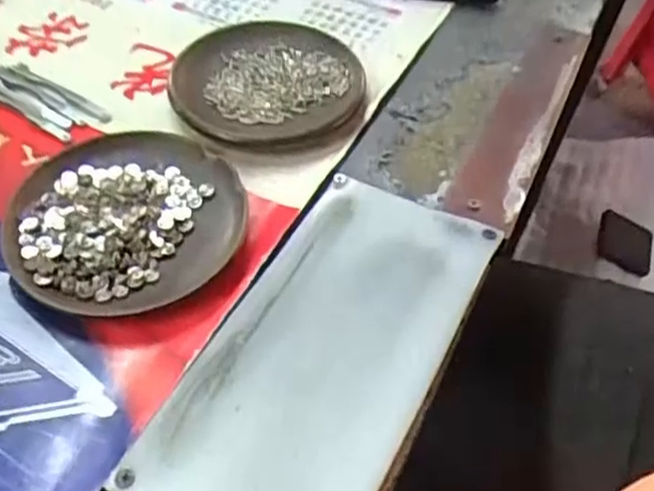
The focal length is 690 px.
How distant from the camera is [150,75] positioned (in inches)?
17.11

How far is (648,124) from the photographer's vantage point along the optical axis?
4.982ft

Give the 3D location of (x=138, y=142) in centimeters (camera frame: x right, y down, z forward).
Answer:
(-10.4, -5.7, 37.4)

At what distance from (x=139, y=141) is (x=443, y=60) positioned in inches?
8.03

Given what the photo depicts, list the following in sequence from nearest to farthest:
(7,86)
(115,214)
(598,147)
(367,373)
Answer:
1. (367,373)
2. (115,214)
3. (7,86)
4. (598,147)

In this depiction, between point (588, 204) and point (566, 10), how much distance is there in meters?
0.692

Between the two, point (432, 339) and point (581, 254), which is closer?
point (432, 339)

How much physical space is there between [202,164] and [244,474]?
0.171 meters

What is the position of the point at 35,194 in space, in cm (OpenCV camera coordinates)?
(-15.0, -2.6, 34.8)

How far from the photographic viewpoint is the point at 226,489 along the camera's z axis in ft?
0.861

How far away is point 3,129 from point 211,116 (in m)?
0.123

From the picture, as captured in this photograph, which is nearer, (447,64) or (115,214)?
(115,214)

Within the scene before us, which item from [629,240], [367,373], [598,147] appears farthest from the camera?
[598,147]

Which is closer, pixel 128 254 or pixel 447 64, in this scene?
pixel 128 254

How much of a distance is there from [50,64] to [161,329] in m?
0.226

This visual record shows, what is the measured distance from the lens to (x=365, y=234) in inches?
13.77

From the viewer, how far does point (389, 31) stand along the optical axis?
1.583 feet

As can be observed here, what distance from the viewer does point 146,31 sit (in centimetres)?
47.6

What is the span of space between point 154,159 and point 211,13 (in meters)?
0.171

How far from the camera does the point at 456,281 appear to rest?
0.336m

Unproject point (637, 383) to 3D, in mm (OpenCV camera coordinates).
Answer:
(180, 80, 402)

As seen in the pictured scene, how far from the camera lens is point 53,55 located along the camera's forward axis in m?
0.448

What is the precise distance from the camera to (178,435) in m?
0.275
